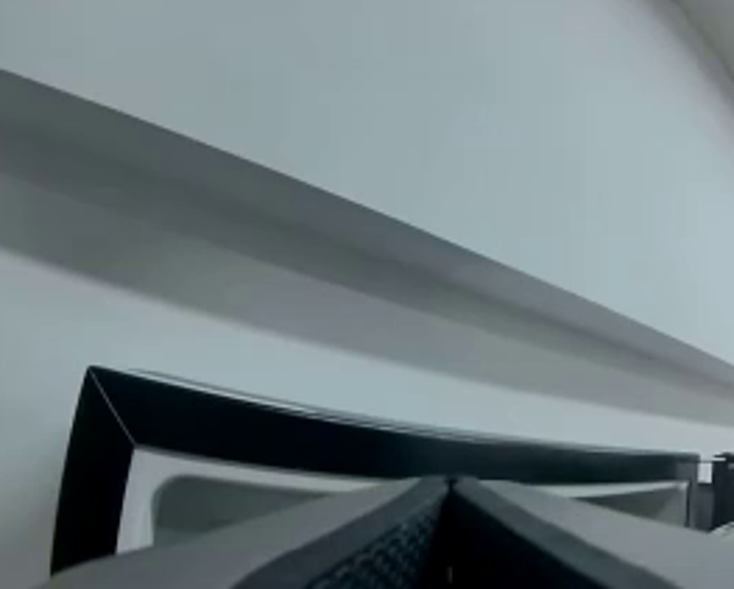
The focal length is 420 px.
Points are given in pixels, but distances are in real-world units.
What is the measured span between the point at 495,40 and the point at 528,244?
41.4cm

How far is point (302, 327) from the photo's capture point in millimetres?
644

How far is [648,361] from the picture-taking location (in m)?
1.04

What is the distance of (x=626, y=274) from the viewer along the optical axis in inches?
29.79

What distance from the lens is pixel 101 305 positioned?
52.8cm

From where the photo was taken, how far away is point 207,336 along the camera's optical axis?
583mm

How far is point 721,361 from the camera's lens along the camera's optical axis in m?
0.95

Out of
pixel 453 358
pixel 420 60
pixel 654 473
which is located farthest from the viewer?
pixel 453 358

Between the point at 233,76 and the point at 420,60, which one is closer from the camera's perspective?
the point at 233,76

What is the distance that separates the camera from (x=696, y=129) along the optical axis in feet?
3.71

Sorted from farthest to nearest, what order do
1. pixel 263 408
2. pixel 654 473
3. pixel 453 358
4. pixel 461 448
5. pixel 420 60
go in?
pixel 453 358
pixel 420 60
pixel 654 473
pixel 461 448
pixel 263 408

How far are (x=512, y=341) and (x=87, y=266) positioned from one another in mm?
742

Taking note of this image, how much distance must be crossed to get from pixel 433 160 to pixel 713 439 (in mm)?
1478

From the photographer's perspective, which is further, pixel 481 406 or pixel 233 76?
pixel 481 406

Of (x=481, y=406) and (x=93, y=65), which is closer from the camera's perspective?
(x=93, y=65)

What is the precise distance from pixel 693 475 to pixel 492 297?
1.696 feet

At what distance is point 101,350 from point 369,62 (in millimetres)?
535

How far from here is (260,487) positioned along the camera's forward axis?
15.9cm

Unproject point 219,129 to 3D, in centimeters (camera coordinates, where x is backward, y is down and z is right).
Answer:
(-45.8, -18.5, -17.2)

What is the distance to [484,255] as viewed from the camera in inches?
23.34

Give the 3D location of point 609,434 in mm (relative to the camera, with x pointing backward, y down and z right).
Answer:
(-920, 360, 598)

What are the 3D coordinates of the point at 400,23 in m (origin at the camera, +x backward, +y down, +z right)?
(-0.602, -0.434, 0.043)

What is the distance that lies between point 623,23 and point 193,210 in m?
1.34
